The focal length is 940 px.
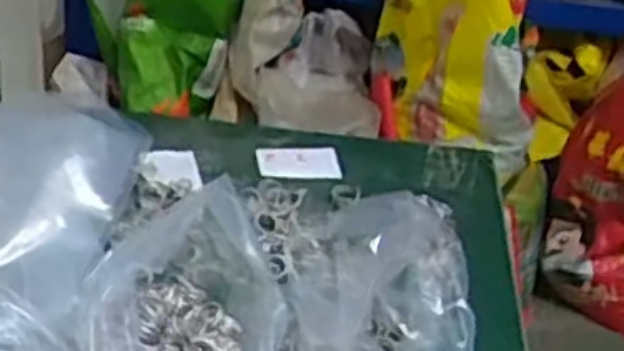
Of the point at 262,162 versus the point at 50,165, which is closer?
the point at 50,165

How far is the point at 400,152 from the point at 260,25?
2.670 feet

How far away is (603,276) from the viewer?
1.90 meters

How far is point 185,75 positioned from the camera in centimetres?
179.2

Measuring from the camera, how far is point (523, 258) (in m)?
1.91

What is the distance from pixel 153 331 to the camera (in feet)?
1.85

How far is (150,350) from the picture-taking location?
56.9 centimetres

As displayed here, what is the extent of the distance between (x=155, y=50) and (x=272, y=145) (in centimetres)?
94.3

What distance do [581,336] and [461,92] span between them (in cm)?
54.9

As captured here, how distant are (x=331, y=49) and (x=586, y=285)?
696 mm

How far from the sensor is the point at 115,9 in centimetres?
182.4

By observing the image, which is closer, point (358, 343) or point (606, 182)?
point (358, 343)

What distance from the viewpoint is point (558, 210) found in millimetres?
1882

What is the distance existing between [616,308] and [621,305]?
0.01 metres

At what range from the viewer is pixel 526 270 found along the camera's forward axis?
6.293 ft

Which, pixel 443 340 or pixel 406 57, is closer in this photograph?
pixel 443 340

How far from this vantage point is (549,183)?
1.98 meters

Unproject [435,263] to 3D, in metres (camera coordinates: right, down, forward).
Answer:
(0.081, 0.058, 0.629)

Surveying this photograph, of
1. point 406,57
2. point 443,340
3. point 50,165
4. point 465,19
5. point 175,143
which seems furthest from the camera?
point 406,57

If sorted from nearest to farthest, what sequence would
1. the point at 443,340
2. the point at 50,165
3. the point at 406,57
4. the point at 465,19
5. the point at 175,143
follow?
the point at 443,340
the point at 50,165
the point at 175,143
the point at 465,19
the point at 406,57

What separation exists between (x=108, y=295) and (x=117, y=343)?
3.0 cm

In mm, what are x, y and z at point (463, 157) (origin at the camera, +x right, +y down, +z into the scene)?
(147, -18, 925)

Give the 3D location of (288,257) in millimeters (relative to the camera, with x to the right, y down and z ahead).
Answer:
(-19, 65, 752)
